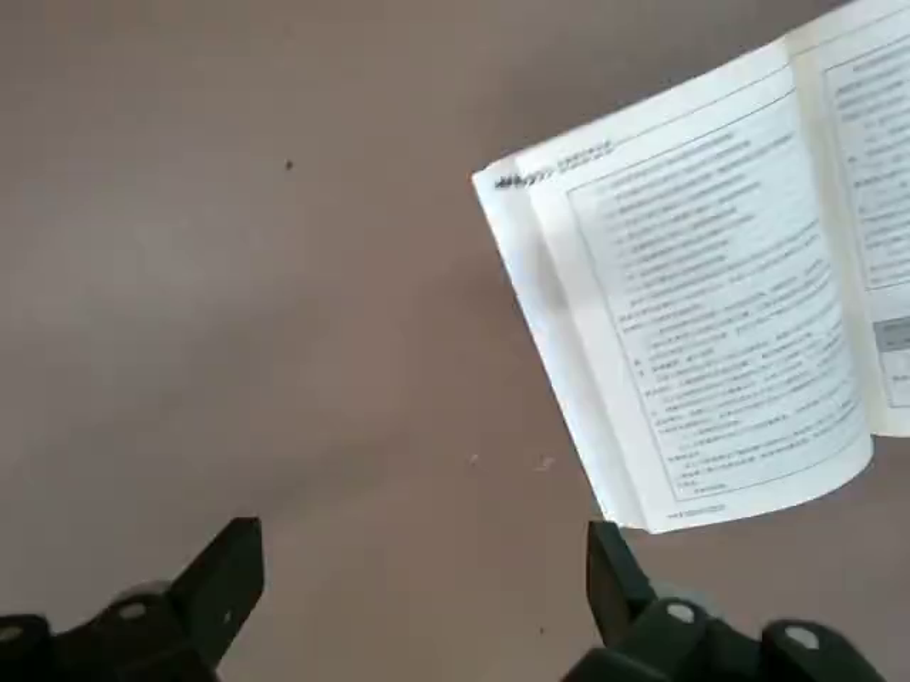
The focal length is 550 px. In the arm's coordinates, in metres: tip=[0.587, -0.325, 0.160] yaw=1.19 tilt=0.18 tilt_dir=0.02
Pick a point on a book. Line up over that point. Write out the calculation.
Book: at (703, 245)
Going straight down, the gripper lands at: (427, 355)
Error right in the image ≈ 0.134 m
Error up in the image ≈ 0.064 m
Image right, in the arm's axes = (cos(yaw), sin(yaw)) = (cos(1.19), sin(1.19)) = (0.372, 0.928)
Image up, in the arm's axes = (-sin(yaw), cos(yaw)) = (-0.928, 0.372)
Move = error right · image right + error up · image up = 0.134 · (0.372, 0.928) + 0.064 · (-0.928, 0.372) = (-0.010, 0.148) m
New position = tip + move = (0.587, -0.325) + (-0.010, 0.148) = (0.577, -0.177) m
Distance to move = √((-0.010)² + 0.148²) = 0.148 m
Lined up before moving (within 0.02 m)? 0.148 ≥ 0.02, so no
